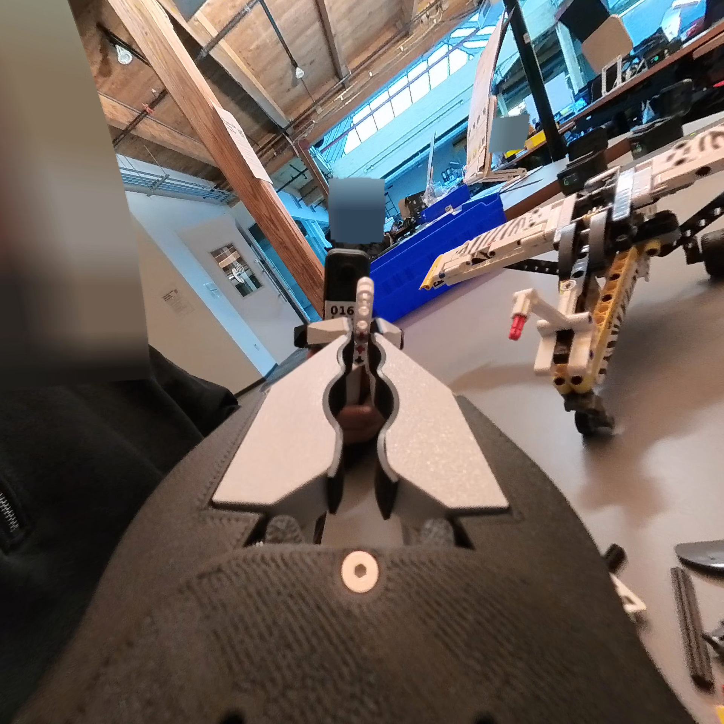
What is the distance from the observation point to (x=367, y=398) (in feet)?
0.887

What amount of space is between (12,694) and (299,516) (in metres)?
0.237

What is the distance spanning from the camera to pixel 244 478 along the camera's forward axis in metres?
0.069

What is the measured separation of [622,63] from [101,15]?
389.4 cm

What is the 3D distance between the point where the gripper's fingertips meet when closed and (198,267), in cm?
482.6

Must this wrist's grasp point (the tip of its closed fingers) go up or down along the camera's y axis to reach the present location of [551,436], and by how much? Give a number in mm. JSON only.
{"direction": "down", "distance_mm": 59}

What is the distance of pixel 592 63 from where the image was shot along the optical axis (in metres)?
2.053

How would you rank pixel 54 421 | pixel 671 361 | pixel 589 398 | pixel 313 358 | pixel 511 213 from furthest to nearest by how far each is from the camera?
pixel 511 213
pixel 54 421
pixel 671 361
pixel 589 398
pixel 313 358

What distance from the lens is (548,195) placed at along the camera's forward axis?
74.3 centimetres

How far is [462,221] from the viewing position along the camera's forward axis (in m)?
0.508

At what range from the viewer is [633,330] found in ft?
0.719

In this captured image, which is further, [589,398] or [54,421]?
[54,421]

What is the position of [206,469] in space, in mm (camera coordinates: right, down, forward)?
(-36, 25, 71)

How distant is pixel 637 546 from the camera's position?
0.120 m

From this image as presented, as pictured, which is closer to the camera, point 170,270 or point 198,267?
point 170,270

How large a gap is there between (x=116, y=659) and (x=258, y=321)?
502.0 centimetres

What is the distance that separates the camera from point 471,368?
0.964 ft

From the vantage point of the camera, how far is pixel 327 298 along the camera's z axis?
30.6cm

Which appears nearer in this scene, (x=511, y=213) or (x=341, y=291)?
(x=341, y=291)

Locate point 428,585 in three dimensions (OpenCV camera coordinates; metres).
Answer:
(0.011, 0.036, 0.048)

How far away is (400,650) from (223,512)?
0.041m

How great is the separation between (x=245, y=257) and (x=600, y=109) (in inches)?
179.82

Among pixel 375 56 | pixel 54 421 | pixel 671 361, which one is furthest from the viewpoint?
pixel 375 56

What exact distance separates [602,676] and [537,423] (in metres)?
0.177

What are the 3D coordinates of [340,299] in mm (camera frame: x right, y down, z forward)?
(-22, -63, 307)

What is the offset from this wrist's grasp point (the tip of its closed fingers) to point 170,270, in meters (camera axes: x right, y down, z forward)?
(-2.406, -1.138, 3.659)

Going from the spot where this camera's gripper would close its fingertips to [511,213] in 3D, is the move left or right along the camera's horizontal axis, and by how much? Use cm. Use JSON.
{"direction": "right", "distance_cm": 37.8}
